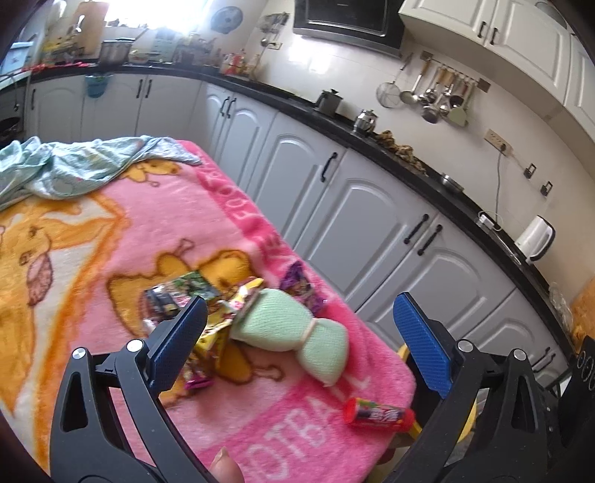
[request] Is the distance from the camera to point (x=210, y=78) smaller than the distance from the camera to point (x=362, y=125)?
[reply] No.
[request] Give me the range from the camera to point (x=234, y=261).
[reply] Approximately 30.8 centimeters.
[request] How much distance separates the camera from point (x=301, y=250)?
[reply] Approximately 103.7 centimeters.
